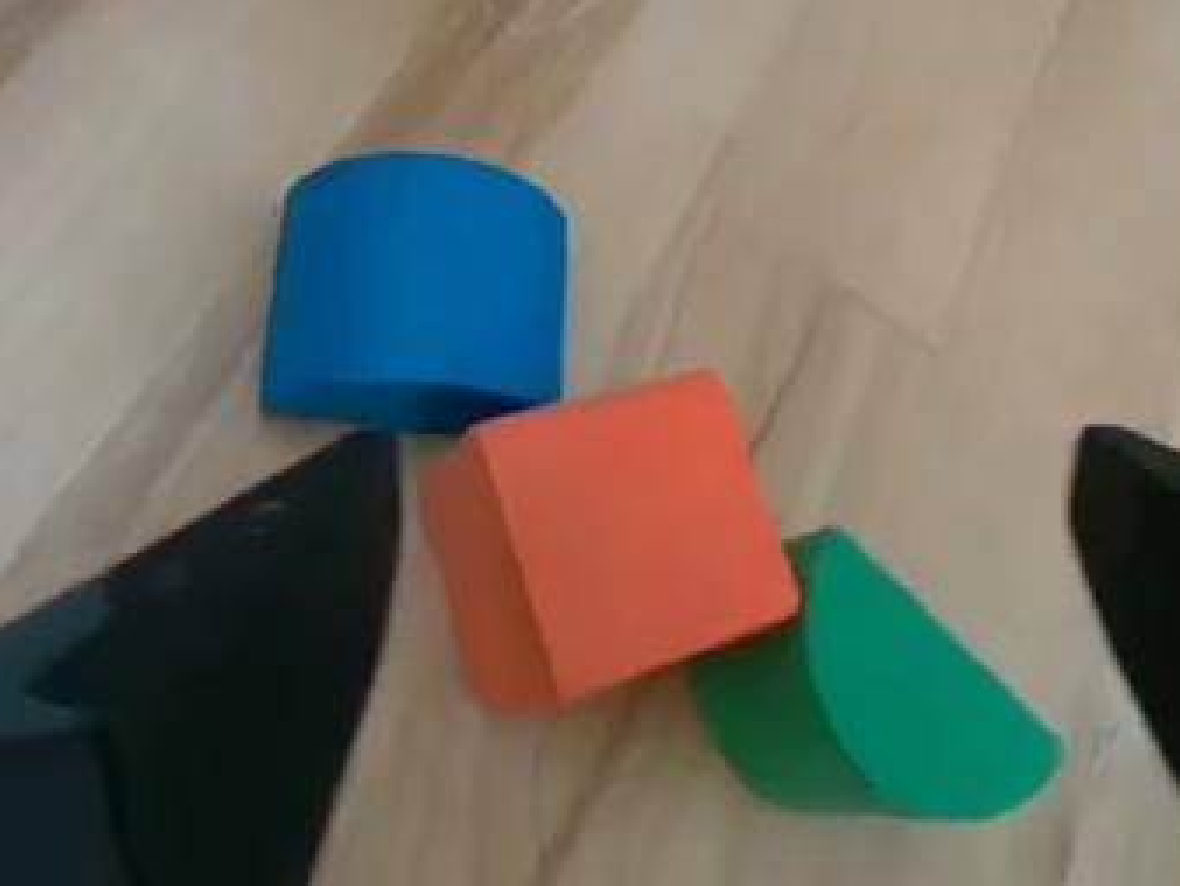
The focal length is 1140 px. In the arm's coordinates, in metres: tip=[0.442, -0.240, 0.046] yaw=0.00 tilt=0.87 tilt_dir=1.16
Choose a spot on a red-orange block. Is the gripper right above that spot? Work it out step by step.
Red-orange block: at (604, 537)
Where the gripper would land: (667, 523)
Gap right in the picture ~ -0.007 m
Gap up in the picture ~ -0.002 m
Picture right, in the arm's axes = (cos(yaw), sin(yaw)) = (cos(0.00), sin(0.00)) = (1.000, 0.000)
Picture up, in the arm's axes = (-sin(yaw), cos(yaw)) = (0.000, 1.000)
Move = gap right * picture right + gap up * picture up = -0.007 * (1.000, 0.000) + (-0.002) * (0.000, 1.000) = (-0.007, -0.002) m
Target = tip + move = (0.442, -0.240) + (-0.007, -0.002) = (0.435, -0.242) m
Length of the move = sqrt((-0.007)**2 + (-0.002)**2) = 0.007 m
Lined up (within 0.02 m)? 0.007 < 0.02, so yes
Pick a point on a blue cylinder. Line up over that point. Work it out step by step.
Blue cylinder: at (411, 285)
Where the gripper would land: (667, 523)
Gap right in the picture ~ -0.027 m
Gap up in the picture ~ 0.027 m
Picture right, in the arm's axes = (cos(yaw), sin(yaw)) = (cos(0.00), sin(0.00)) = (1.000, 0.000)
Picture up, in the arm's axes = (-sin(yaw), cos(yaw)) = (0.000, 1.000)
Move = gap right * picture right + gap up * picture up = -0.027 * (1.000, 0.000) + 0.027 * (0.000, 1.000) = (-0.027, 0.027) m
Target = tip + move = (0.442, -0.240) + (-0.027, 0.027) = (0.415, -0.213) m
Length of the move = sqrt((-0.027)**2 + 0.027**2) = 0.038 m
Lined up to begin with (within 0.02 m)? 0.038 >= 0.02, so no
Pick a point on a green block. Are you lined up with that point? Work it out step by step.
Green block: at (873, 691)
Where the gripper would land: (667, 523)
Gap right in the picture ~ 0.024 m
Gap up in the picture ~ -0.016 m
Picture right, in the arm's axes = (cos(yaw), sin(yaw)) = (cos(0.00), sin(0.00)) = (1.000, 0.000)
Picture up, in the arm's axes = (-sin(yaw), cos(yaw)) = (0.000, 1.000)
Move = gap right * picture right + gap up * picture up = 0.024 * (1.000, 0.000) + (-0.016) * (0.000, 1.000) = (0.024, -0.016) m
Target = tip + move = (0.442, -0.240) + (0.024, -0.016) = (0.466, -0.256) m
Length of the move = sqrt(0.024**2 + (-0.016)**2) = 0.029 m
Lined up (within 0.02 m)? 0.029 >= 0.02, so no
